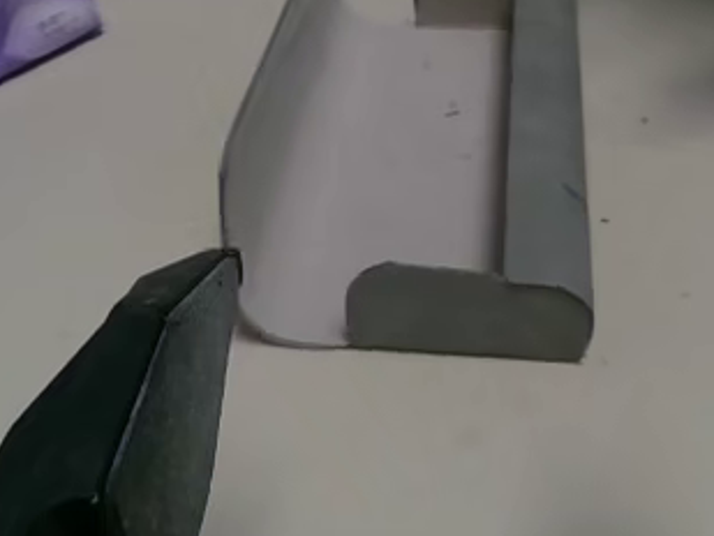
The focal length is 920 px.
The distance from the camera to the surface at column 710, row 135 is 0.265 metres.
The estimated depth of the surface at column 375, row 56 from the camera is 0.312 metres.
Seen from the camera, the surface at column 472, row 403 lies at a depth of 0.208 metres.
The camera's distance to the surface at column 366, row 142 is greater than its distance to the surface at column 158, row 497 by 0.188 metres.
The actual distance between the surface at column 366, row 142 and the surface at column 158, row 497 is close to 0.199 metres.
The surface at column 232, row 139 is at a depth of 0.197 metres.
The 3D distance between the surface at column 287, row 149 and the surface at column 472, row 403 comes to 0.096 metres.
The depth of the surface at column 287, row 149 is 0.262 metres.
